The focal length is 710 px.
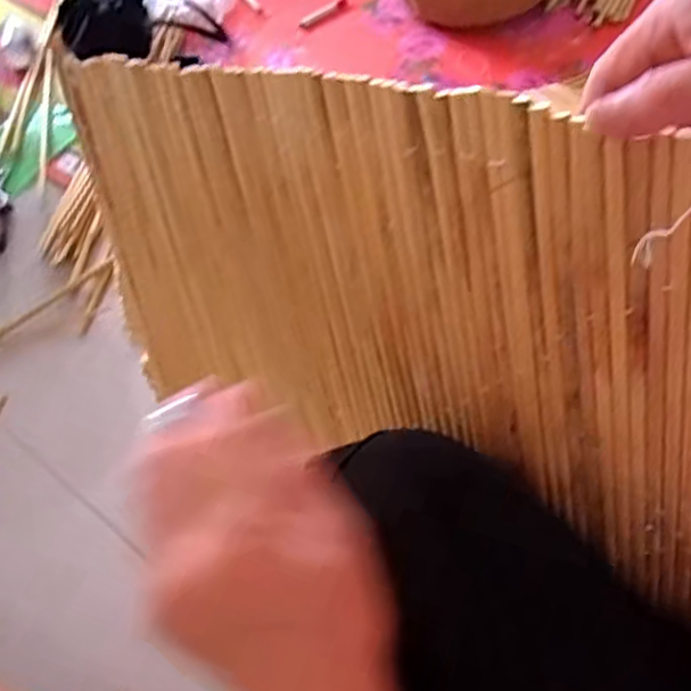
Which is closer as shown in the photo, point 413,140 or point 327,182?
point 413,140

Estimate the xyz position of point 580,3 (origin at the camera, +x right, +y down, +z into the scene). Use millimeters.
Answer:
(401, -585, 1160)

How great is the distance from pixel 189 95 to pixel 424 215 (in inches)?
7.05

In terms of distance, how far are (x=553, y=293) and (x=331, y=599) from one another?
0.17 m

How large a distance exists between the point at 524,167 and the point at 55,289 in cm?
83.8

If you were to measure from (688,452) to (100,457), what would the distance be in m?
0.74

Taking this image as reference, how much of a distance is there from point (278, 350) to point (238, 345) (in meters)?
0.04

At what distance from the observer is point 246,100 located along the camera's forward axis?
40.8 centimetres

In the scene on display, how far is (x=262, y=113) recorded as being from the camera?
404mm

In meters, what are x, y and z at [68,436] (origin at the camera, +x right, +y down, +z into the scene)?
(-0.328, 0.109, 0.915)

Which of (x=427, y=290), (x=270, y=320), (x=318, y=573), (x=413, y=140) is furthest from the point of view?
(x=270, y=320)

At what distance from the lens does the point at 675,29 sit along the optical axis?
24.4 cm

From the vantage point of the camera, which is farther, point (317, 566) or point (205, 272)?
point (205, 272)

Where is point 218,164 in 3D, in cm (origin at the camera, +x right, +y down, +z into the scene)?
(-7.8, -11.4, 46.1)

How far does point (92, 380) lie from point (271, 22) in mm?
697

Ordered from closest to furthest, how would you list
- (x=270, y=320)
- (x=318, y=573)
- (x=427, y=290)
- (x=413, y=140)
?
(x=318, y=573) → (x=413, y=140) → (x=427, y=290) → (x=270, y=320)

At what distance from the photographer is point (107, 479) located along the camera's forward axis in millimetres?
886

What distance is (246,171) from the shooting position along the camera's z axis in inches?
17.49

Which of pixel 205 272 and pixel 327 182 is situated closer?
pixel 327 182

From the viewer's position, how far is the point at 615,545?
404 millimetres

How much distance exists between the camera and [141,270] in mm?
596

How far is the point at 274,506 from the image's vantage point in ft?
0.86

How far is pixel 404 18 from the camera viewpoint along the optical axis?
1181 mm
